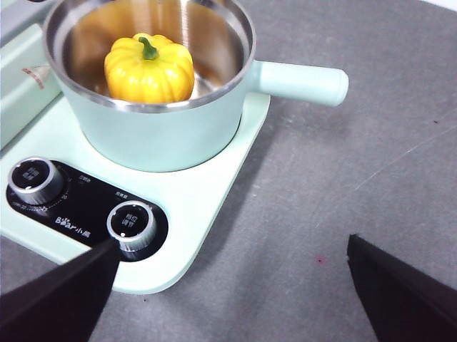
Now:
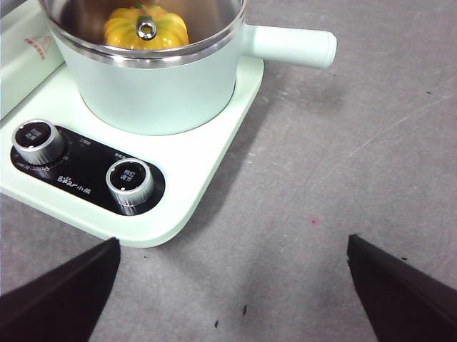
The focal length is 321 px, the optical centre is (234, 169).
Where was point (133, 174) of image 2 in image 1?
[136, 218]
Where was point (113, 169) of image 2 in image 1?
[114, 214]
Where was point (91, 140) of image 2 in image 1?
[91, 176]
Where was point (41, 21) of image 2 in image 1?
[39, 50]
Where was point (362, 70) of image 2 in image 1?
[368, 97]
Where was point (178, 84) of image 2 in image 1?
[184, 126]
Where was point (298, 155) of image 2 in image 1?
[303, 188]
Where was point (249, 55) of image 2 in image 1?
[256, 91]
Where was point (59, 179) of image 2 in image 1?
[57, 221]
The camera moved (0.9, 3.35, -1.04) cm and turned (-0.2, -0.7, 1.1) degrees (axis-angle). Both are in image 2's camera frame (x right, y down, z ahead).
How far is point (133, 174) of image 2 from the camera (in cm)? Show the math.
Same point in image 1: (136, 218)
Lens distortion: small
Corrected for the turn = (136, 218) rotated by (0.2, 0.7, -1.1) degrees = (141, 219)
Disparity in y = 219 - 174 = 45 px
Pixels from centre = 219 - 169 = 50 px
Depth = (focal length × move down - pixels from centre × move ahead) / disparity = (321 × 3.35 - 50 × (-1.04)) / 45 = (1075.35 - (-52)) / 45 = 1127.35 / 45 = 25.1 cm
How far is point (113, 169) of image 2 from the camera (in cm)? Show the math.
Same point in image 1: (114, 214)
Lens distortion: small
Corrected for the turn = (114, 214) rotated by (0.2, 0.7, -1.1) degrees = (119, 215)
Disparity in y = 215 - 169 = 46 px
Pixels from centre = 215 - 169 = 46 px
Depth = (focal length × move down - pixels from centre × move ahead) / disparity = (321 × 3.35 - 46 × (-1.04)) / 46 = (1075.35 - (-47.84)) / 46 = 1123.19 / 46 = 24.4 cm
